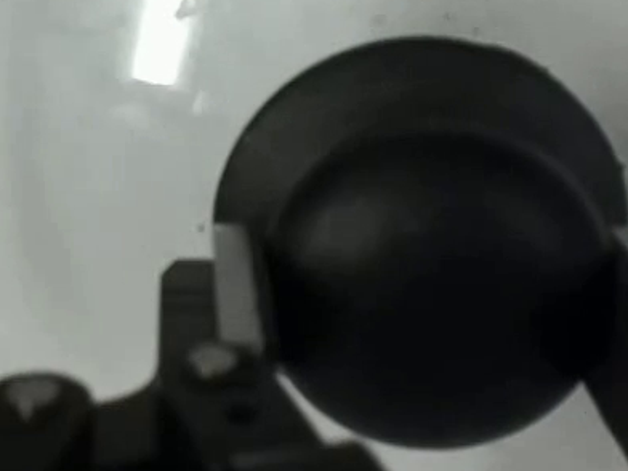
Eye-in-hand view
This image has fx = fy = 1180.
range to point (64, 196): 25.5 centimeters.
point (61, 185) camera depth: 25.4 centimeters.
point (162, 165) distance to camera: 25.0 centimeters.
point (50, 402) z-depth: 11.4 centimeters.
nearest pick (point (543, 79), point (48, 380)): Point (48, 380).
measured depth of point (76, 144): 25.0 centimeters.
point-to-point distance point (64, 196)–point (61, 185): 0.3 centimeters.
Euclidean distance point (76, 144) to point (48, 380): 14.0 centimeters.
